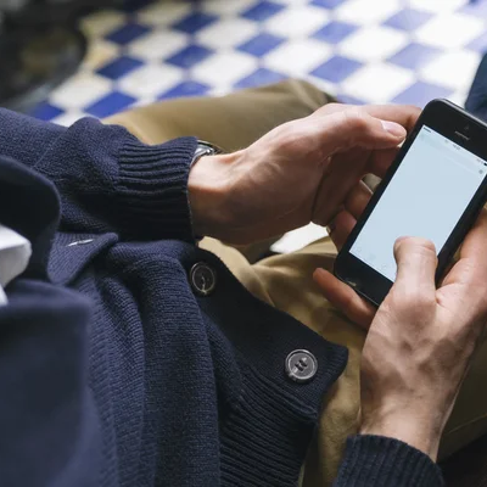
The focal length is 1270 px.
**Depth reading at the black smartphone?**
Around 74 centimetres

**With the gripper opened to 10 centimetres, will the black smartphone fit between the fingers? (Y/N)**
Y

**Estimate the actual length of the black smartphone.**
Around 12 centimetres

